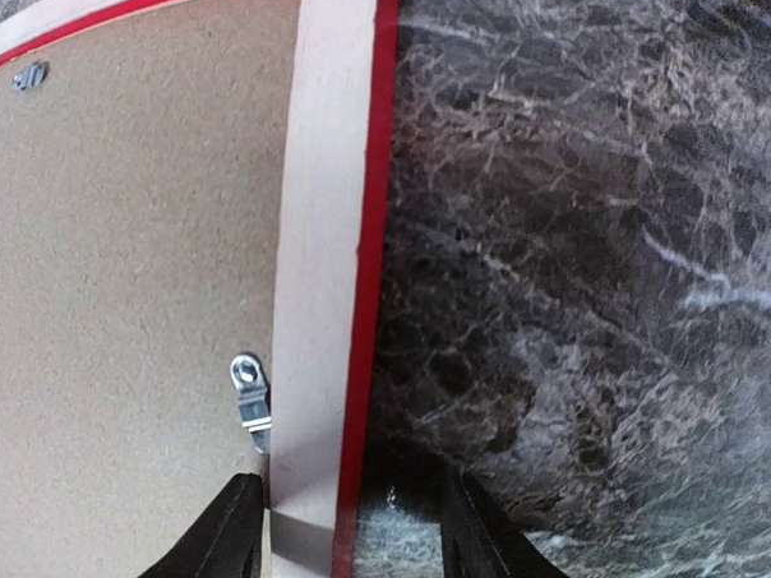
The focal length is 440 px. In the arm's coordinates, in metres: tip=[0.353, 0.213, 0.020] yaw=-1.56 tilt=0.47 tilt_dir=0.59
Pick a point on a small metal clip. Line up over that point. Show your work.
Small metal clip: pixel (248, 370)
Going straight down, the gripper lands at: (352, 494)
Gap right in the image ~ -0.028 m
Gap up in the image ~ 0.028 m
Image right, in the arm's axes = (cos(yaw), sin(yaw)) = (cos(-1.56), sin(-1.56)) = (0.011, -1.000)
Image up, in the arm's axes = (-sin(yaw), cos(yaw)) = (1.000, 0.011)
Move = gap right * image right + gap up * image up = -0.028 * (0.011, -1.000) + 0.028 * (1.000, 0.011) = (0.028, 0.028) m
Target = tip + move = (0.353, 0.213) + (0.028, 0.028) = (0.381, 0.241) m
Length of the move = sqrt(0.028**2 + 0.028**2) = 0.040 m
Lined up before moving (within 0.02 m)? 0.040 >= 0.02, so no
